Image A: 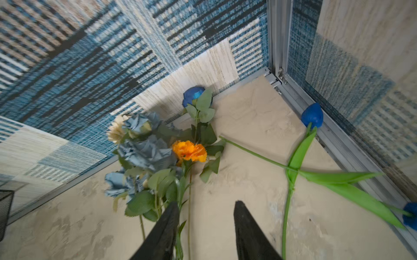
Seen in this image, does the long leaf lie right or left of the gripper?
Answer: Right.
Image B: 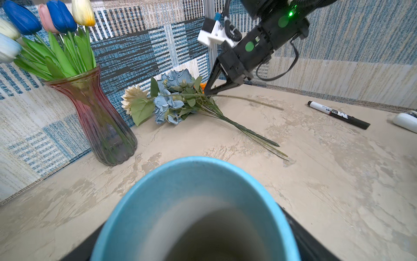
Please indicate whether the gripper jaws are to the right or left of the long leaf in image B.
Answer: Right.
